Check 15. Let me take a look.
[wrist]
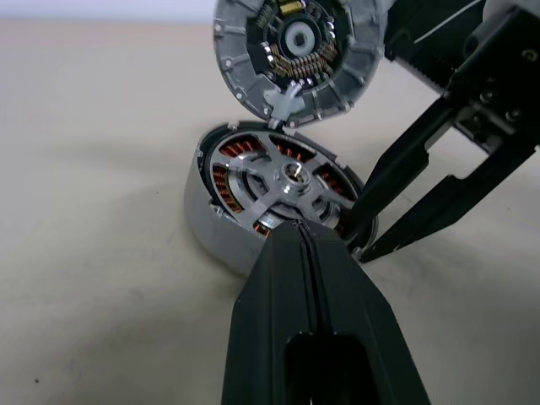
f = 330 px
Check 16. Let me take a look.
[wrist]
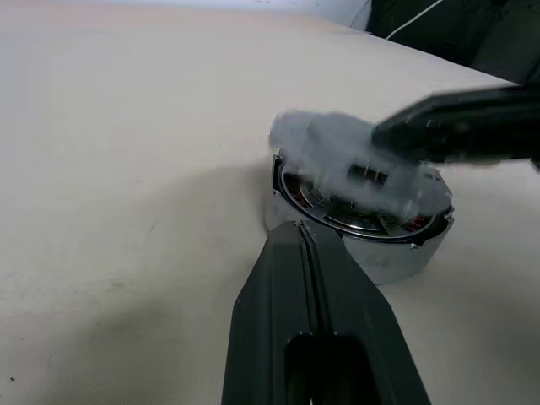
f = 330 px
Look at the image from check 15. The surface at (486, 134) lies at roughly 132 millimetres from the camera.
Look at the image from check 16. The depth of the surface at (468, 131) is 131 millimetres.
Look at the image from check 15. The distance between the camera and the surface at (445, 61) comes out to 138 millimetres.
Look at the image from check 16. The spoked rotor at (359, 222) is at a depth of 149 millimetres.
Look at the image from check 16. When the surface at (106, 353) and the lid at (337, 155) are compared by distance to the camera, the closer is the surface at (106, 353).
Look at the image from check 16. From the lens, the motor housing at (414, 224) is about 155 millimetres away.
